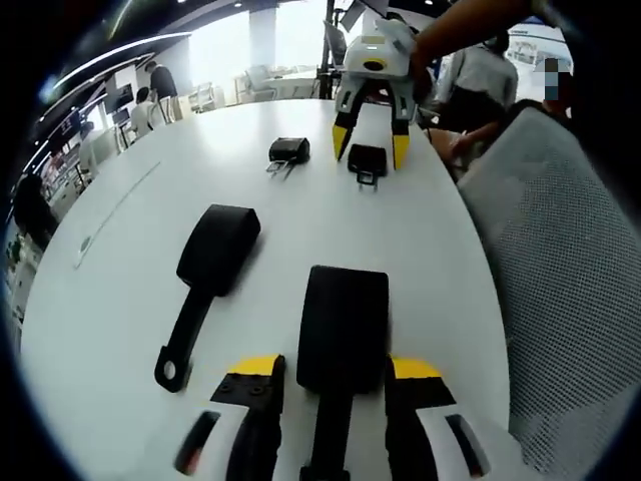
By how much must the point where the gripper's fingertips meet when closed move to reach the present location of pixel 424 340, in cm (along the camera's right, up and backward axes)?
(6.1, 0.0, -1.6)

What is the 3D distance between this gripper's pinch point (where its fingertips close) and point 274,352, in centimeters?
4.2

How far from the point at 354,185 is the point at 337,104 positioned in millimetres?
122

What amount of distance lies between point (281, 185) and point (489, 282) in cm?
24.4

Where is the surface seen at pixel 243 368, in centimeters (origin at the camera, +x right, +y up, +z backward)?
(-4.3, -5.4, -8.7)

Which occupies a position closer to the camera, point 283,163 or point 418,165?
point 283,163

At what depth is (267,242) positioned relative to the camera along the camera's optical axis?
0.180m

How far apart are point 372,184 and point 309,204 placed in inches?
3.15

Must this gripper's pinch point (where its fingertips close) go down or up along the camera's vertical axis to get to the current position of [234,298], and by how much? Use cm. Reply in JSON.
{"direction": "up", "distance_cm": 2.8}

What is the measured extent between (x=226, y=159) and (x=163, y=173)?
142 mm

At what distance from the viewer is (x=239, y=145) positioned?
31.3 cm

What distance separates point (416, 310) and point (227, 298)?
0.142 m

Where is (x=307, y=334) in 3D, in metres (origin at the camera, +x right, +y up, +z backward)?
(-0.013, -0.041, -0.108)

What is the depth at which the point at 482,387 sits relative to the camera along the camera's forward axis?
4.15 inches

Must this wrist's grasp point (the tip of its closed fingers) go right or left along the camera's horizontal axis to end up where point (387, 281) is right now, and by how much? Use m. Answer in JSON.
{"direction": "right", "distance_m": 0.029}

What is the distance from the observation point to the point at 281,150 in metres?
0.248

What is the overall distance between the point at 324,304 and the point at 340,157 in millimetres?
223

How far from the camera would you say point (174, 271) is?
6.18 inches

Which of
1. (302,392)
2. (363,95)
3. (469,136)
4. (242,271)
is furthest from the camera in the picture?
(469,136)

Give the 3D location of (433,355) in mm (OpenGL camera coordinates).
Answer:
(70, -68, -125)

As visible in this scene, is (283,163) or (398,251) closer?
(398,251)

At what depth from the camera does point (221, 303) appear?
0.469 ft

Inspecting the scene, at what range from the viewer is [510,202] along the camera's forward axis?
0.592 feet

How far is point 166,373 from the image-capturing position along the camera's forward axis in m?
0.101

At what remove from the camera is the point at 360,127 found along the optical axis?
372mm

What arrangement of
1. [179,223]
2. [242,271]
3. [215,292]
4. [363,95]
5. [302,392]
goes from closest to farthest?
[302,392] < [215,292] < [242,271] < [179,223] < [363,95]

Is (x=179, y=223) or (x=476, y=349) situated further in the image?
(x=179, y=223)
